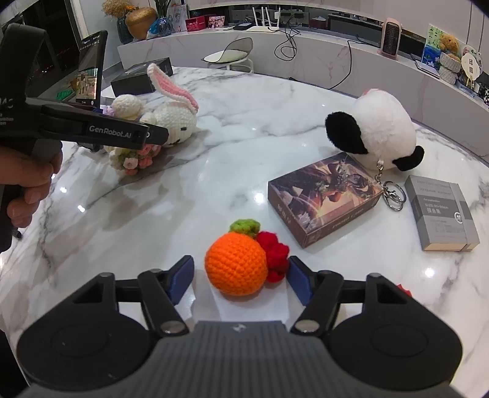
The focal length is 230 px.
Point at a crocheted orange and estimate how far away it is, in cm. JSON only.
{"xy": [237, 268], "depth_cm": 11.7}
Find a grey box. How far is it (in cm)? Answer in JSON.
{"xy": [437, 223], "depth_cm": 15.2}
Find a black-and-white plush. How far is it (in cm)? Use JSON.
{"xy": [377, 130], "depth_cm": 17.3}
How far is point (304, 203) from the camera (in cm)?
16.8
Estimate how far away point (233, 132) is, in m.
0.272
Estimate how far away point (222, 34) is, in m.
1.218
